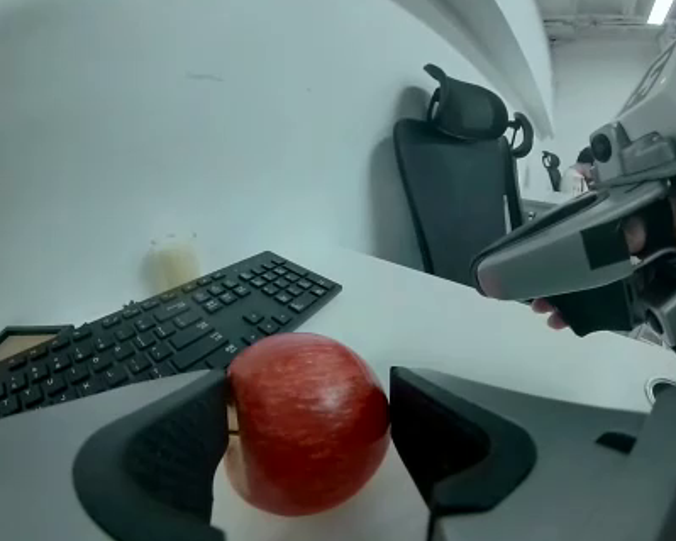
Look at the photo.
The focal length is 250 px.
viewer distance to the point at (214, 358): 18.1 cm
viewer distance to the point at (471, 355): 22.1 cm
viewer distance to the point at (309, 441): 6.8 cm
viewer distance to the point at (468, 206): 64.8 cm
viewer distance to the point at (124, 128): 21.2 cm
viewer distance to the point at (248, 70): 29.1 cm
